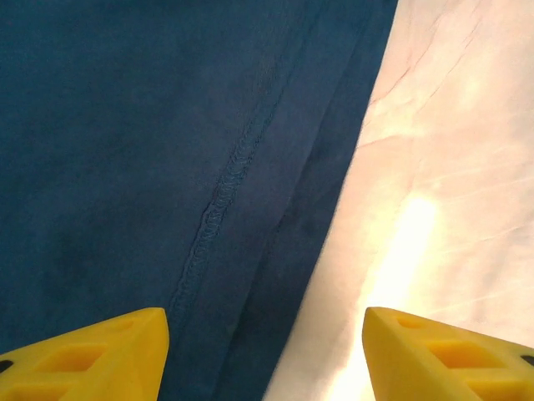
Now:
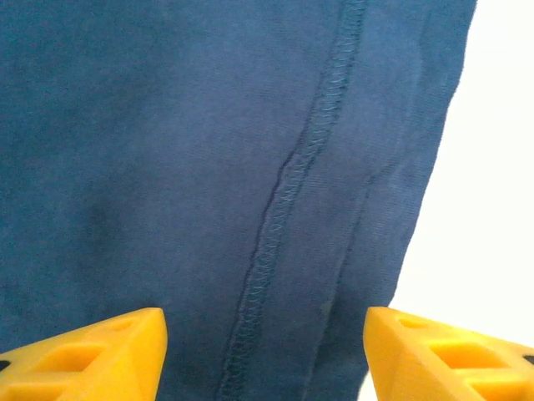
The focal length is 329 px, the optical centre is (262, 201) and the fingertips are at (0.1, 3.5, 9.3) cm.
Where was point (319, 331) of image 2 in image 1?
[224, 348]
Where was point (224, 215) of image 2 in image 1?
[159, 247]
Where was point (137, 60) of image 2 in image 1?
[109, 130]
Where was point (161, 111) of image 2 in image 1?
[120, 167]
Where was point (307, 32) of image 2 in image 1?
[228, 116]
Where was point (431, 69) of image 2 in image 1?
[327, 148]
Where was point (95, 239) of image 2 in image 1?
[60, 256]
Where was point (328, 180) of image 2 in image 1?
[239, 226]
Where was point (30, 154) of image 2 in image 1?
[27, 189]
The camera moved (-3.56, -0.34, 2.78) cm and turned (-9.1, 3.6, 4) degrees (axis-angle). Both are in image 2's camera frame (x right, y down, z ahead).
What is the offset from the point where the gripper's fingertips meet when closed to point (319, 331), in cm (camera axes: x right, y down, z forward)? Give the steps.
Same point in image 1: (224, 348)
Lens distortion: small
Corrected for the turn = (224, 348) rotated by (9.1, -3.6, -4) degrees = (214, 293)
Parallax in x = 214 − 319 = -105 px
Pixels from centre = 214 − 262 = -48 px
Depth = (focal length × move right − pixels from centre × move ahead) / parallax = (329 × (-3.56) − (-48) × 2.78) / (-105) = (-1171.24 − (-133.44)) / (-105) = -1037.8 / (-105) = 9.9 cm
Right of the camera = (x − centre x) × depth / focal length = (319 − 262) × 9.9 / 329 = 1.7 cm
Down from the camera = (y − centre y) × depth / focal length = (331 − 201) × 9.9 / 329 = 3.9 cm
Offset = (right, down, depth) − fingertips = (1.7, 3.9, 9.9) − (0.1, 3.5, 9.3) = (1.6, 0.4, 0.6) cm
If I closed now, would that point be between the fingertips? yes
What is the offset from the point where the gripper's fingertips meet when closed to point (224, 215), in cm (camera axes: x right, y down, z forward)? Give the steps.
Same point in image 1: (159, 247)
Lens distortion: small
Corrected for the turn = (159, 247) rotated by (9.1, -3.6, -4) degrees = (139, 203)
Parallax in x = 139 − 224 = -85 px
Pixels from centre = 139 − 262 = -123 px
Depth = (focal length × move right − pixels from centre × move ahead) / parallax = (329 × (-3.56) − (-123) × 2.78) / (-85) = (-1171.24 − (-341.94)) / (-85) = -829.3 / (-85) = 9.8 cm
Right of the camera = (x − centre x) × depth / focal length = (224 − 262) × 9.8 / 329 = -1.1 cm
Down from the camera = (y − centre y) × depth / focal length = (215 − 201) × 9.8 / 329 = 0.4 cm
Offset = (right, down, depth) − fingertips = (-1.1, 0.4, 9.8) − (0.1, 3.5, 9.3) = (-1.2, -3.1, 0.5) cm
If I closed now, would that point be between the fingertips? no
